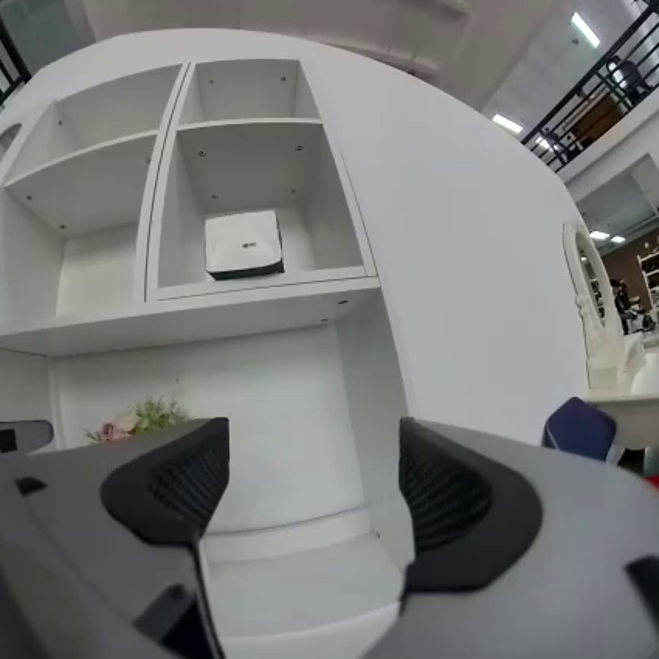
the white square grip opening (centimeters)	8.7
